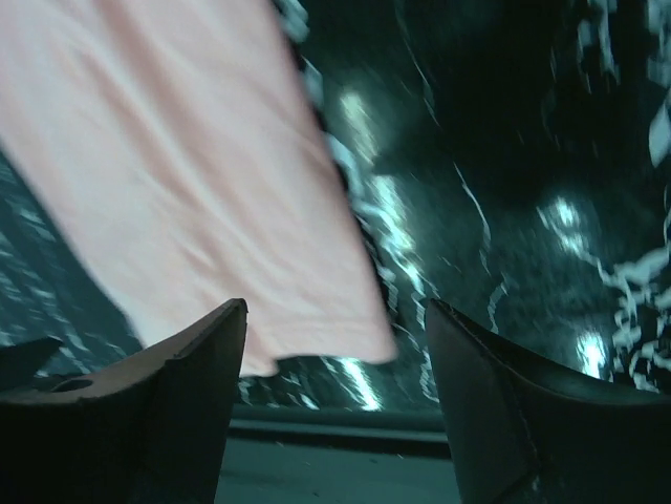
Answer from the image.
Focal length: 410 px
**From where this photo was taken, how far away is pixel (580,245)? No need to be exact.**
about 17 centimetres

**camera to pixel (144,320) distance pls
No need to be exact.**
about 30 centimetres

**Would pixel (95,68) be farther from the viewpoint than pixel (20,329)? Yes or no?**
no

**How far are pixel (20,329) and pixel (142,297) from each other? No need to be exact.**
about 24 centimetres

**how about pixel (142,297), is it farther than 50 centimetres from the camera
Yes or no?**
no

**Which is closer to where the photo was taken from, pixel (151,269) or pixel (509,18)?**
pixel (509,18)

